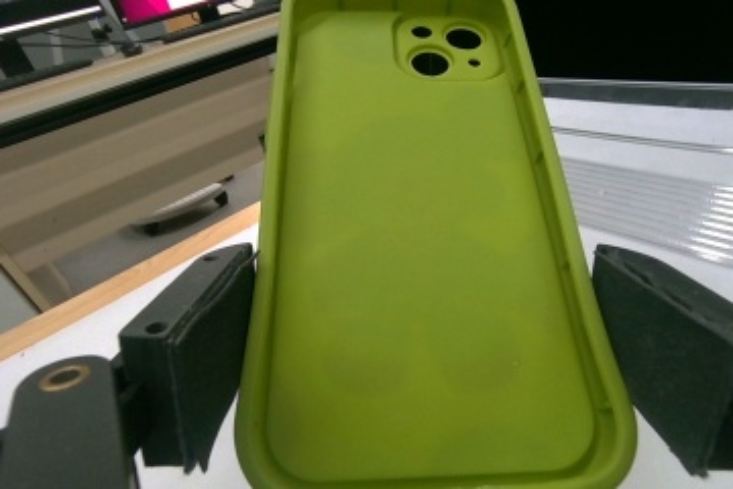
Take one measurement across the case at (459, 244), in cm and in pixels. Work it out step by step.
Physical size ~ 6.8 cm
Edge pixels: (259, 244), (581, 244)
Size in the image = 581 - 259 = 322 px
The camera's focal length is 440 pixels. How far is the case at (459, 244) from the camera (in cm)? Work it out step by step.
Depth = focal length * physical size / size in the image = 440 * 6.8 / 322 = 9.3 cm
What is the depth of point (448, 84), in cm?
12.8
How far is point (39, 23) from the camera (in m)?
1.331
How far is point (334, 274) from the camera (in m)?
0.096
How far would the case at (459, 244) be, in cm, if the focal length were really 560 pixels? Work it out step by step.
Depth = focal length * physical size / size in the image = 560 * 6.8 / 322 = 11.8 cm
